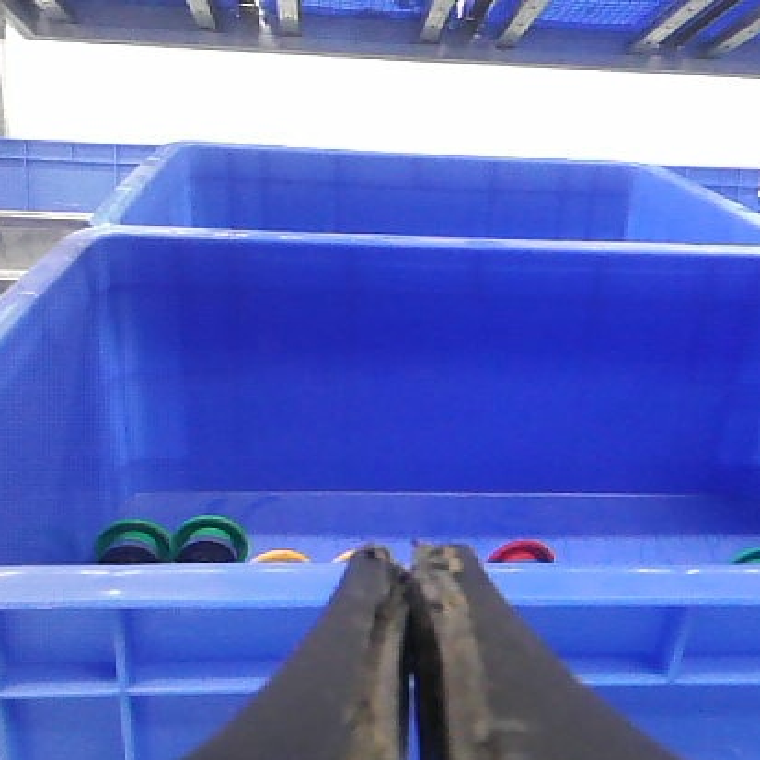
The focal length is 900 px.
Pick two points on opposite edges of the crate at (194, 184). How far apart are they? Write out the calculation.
Physical size ≈ 42.9 cm
Edge pixels: (123, 182), (737, 205)
Apparent size = √((737 - 123)² + (205 - 182)²) = 614 px
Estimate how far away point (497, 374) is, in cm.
52.7
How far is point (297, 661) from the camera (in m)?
0.084
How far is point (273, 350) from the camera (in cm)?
50.6
